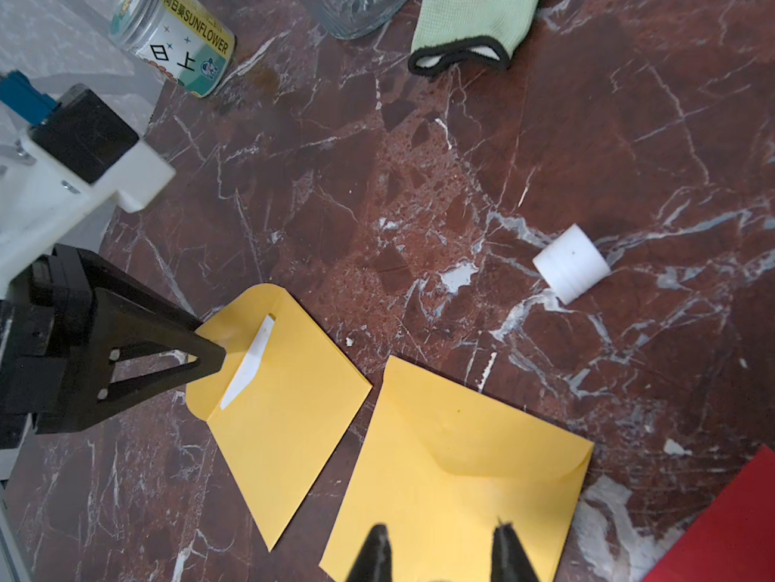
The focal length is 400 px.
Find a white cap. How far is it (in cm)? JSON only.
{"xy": [573, 265], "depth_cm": 16.0}
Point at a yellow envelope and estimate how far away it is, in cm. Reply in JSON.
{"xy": [461, 464], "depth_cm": 18.5}
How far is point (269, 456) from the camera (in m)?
0.254
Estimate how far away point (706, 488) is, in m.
0.138
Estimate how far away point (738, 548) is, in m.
0.126
